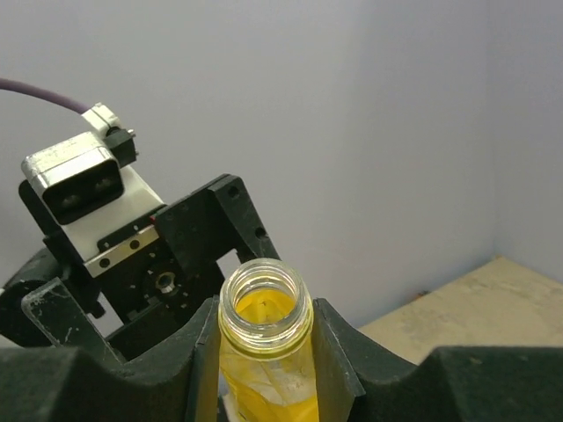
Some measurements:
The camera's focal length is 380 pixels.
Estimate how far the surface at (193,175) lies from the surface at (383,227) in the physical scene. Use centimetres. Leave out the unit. 39.5
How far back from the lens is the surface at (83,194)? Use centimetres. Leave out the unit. 20.7
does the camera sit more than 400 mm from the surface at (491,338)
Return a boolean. True
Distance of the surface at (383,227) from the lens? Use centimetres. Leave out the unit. 78.2
